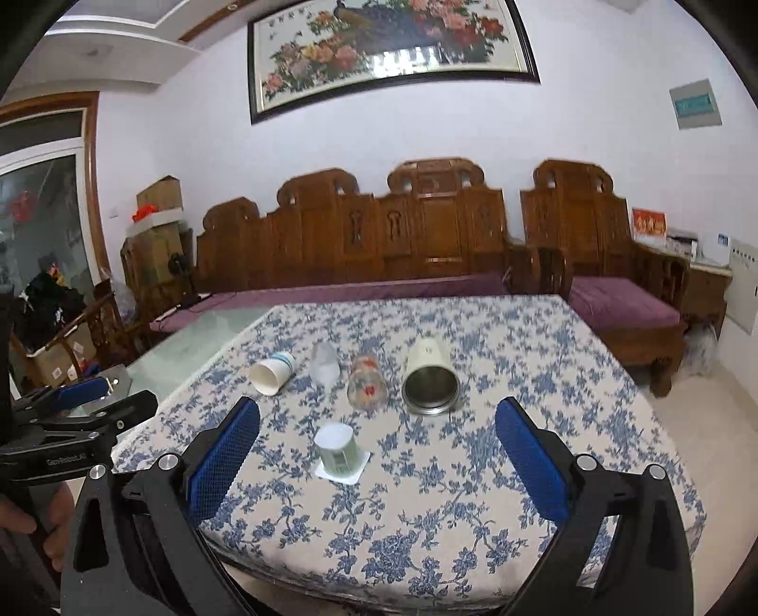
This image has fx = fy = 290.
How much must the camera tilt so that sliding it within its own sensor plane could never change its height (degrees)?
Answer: 69°.
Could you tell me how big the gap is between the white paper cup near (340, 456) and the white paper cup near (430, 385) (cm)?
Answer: 11.3 cm.
